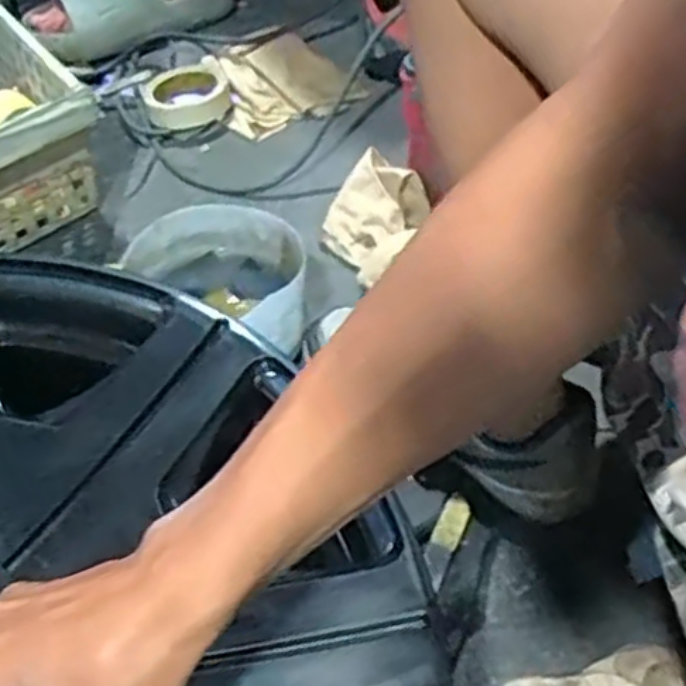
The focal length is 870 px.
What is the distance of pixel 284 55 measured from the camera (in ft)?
3.447

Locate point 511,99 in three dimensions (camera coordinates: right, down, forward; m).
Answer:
(0.093, -0.135, 0.502)

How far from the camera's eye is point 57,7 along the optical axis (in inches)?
41.51

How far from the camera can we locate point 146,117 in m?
0.994

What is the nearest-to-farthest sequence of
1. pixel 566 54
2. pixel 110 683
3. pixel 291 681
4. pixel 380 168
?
pixel 110 683 < pixel 291 681 < pixel 566 54 < pixel 380 168

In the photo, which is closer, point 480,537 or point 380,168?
point 480,537

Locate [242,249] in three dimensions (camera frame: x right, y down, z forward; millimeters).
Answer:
(-94, -87, 806)

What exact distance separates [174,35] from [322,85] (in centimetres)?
20.2

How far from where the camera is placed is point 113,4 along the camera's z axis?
1.062 m

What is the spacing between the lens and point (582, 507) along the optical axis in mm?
687

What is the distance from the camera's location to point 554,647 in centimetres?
63.7

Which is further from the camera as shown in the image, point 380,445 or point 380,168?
point 380,168

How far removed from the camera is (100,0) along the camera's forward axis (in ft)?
3.474

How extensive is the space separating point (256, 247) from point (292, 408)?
0.499 metres

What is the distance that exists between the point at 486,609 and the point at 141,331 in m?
0.329

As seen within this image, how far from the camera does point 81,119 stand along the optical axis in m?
0.795

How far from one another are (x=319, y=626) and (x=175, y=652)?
11.5 cm

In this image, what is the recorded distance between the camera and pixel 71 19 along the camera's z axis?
105.8 centimetres

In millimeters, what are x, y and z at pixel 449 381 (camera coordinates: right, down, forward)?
(37, 14, 308)

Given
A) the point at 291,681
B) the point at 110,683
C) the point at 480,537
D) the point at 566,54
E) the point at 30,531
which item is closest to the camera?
the point at 110,683

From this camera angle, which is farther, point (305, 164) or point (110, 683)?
point (305, 164)

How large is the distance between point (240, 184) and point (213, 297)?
209 mm

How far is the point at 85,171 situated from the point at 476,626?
0.569 m
